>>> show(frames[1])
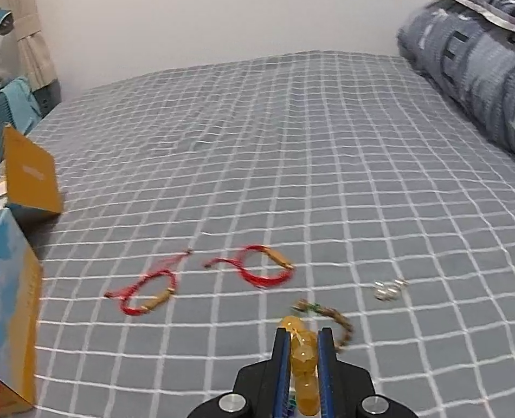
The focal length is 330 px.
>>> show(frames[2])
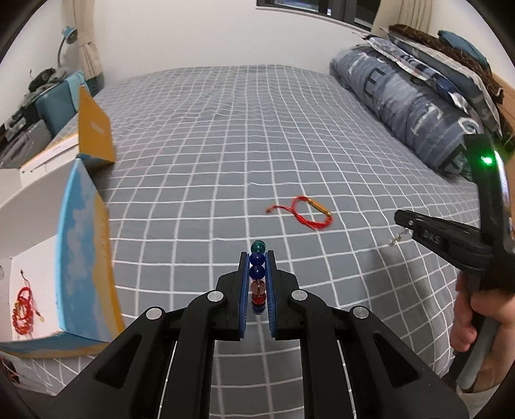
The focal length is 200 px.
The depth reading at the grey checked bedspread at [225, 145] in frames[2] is 43.2 cm.
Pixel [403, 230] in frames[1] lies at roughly 39.5 cm from the camera.
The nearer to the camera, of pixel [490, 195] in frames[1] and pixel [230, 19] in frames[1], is pixel [490, 195] in frames[1].
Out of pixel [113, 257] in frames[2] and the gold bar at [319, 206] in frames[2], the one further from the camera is the gold bar at [319, 206] in frames[2].
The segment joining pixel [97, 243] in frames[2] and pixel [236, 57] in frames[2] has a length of 111.1 cm.
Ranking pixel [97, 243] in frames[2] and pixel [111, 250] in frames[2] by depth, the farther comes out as pixel [111, 250] in frames[2].
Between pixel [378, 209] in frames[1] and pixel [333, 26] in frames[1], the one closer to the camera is pixel [378, 209] in frames[1].
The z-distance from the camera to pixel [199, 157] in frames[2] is 39.2 cm.
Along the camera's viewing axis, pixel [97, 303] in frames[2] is 13.8 cm out.
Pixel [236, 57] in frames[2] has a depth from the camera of 84.7 cm.
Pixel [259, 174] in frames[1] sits 57.5 cm from the camera.
